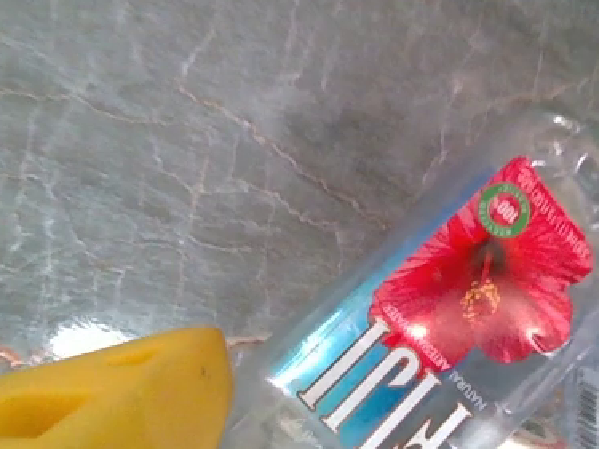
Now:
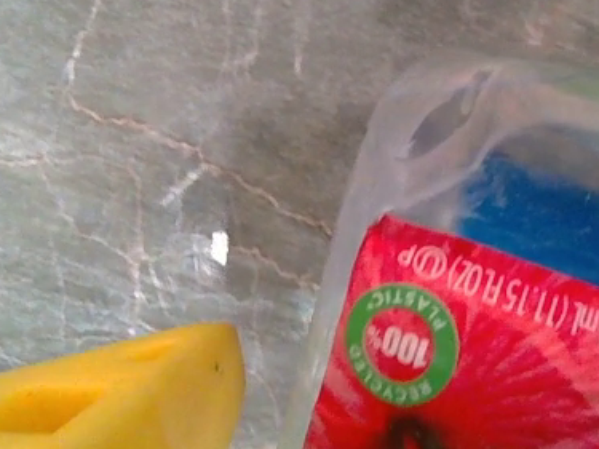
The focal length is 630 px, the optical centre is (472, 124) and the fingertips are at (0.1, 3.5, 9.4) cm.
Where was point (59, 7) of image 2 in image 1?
[188, 31]
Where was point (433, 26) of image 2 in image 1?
[403, 72]
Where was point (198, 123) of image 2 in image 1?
[257, 110]
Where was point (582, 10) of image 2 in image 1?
[484, 74]
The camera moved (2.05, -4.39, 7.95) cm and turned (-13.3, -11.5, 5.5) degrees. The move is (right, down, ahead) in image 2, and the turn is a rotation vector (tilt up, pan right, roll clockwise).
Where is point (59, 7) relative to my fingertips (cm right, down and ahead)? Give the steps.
In image 1: (188, 31)
Lens distortion: small
Corrected for the turn = (188, 31) rotated by (13.3, 11.5, -5.5) degrees = (304, -92)
Parallax in x = 304 − 59 = 245 px
Pixels from centre = 304 − 472 = -168 px
Depth = (focal length × move right − pixels from centre × move ahead) / parallax = (630 × 2.05 − (-168) × 7.95) / 245 = (1291.5 − (-1335.6)) / 245 = 2627.1 / 245 = 10.7 cm
Right of the camera = (x − centre x) × depth / focal length = (59 − 472) × 10.7 / 630 = -7.0 cm
Down from the camera = (y − centre y) × depth / focal length = (7 − 124) × 10.7 / 630 = -2.0 cm
Offset = (right, down, depth) − fingertips = (-7.0, -2.0, 10.7) − (0.1, 3.5, 9.4) = (-7.1, -5.5, 1.3) cm
Would the fingertips close on that exact spot? no
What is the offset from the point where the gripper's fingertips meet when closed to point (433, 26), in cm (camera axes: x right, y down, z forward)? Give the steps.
In image 1: (403, 72)
Lens distortion: small
Corrected for the turn = (403, 72) rotated by (13.3, 11.5, -5.5) degrees = (518, -80)
Parallax in y = -80 − 26 = -106 px
Pixels from centre = -80 − 124 = -204 px
Depth = (focal length × move down − pixels from centre × move ahead) / parallax = (630 × (-4.39) − (-204) × 7.95) / (-106) = (-2765.7 − (-1621.8)) / (-106) = -1143.9 / (-106) = 10.8 cm
Right of the camera = (x − centre x) × depth / focal length = (433 − 472) × 10.8 / 630 = -0.7 cm
Down from the camera = (y − centre y) × depth / focal length = (26 − 124) × 10.8 / 630 = -1.7 cm
Offset = (right, down, depth) − fingertips = (-0.7, -1.7, 10.8) − (0.1, 3.5, 9.4) = (-0.8, -5.2, 1.4) cm
Would the fingertips close on that exact spot? no
